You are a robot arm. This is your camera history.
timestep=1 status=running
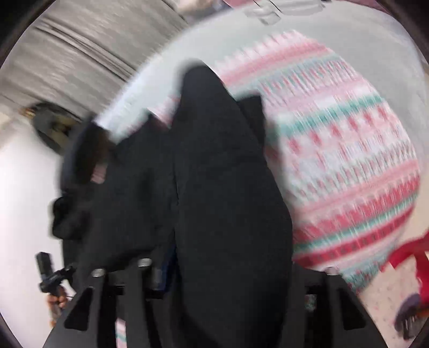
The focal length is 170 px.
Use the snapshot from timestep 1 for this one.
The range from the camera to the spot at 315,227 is 0.136m.
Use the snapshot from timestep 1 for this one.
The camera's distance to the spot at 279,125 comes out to 0.197m.
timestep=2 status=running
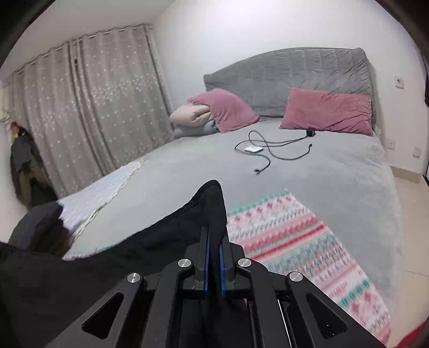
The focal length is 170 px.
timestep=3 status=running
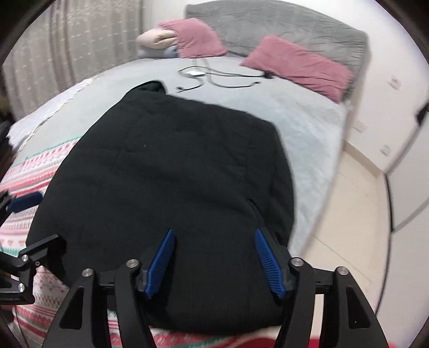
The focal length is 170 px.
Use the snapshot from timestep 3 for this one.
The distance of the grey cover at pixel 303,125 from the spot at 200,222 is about 0.405m.
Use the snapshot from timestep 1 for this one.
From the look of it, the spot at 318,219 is 0.137m from the camera.
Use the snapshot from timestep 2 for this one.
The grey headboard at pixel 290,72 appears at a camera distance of 1.018m.
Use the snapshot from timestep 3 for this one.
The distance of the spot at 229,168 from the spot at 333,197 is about 0.879m.
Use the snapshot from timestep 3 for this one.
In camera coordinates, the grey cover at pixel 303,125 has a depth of 0.376m.
